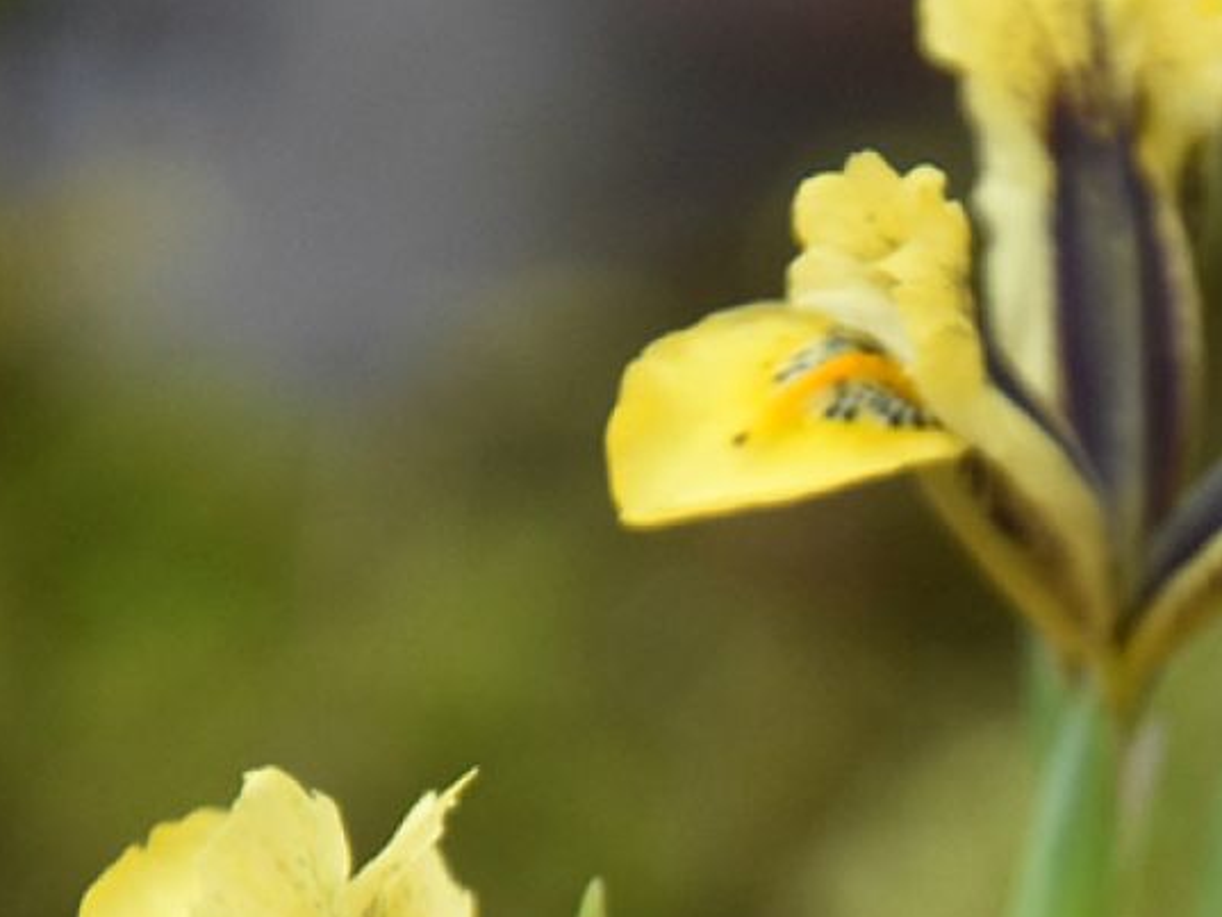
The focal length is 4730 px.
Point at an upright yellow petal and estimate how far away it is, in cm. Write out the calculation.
Location: (936, 335)
Opposite edges: (840, 171), (1095, 645)
Apparent span = sqrt((1095 - 840)**2 + (645 - 171)**2) = 538 px
Physical span ~ 3.1 cm
Depth = focal length * physical span / apparent span = 4730 * 3.1 / 538 = 27.3 cm
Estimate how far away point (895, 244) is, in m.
0.266
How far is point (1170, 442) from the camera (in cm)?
29.2
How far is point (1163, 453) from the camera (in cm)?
29.2
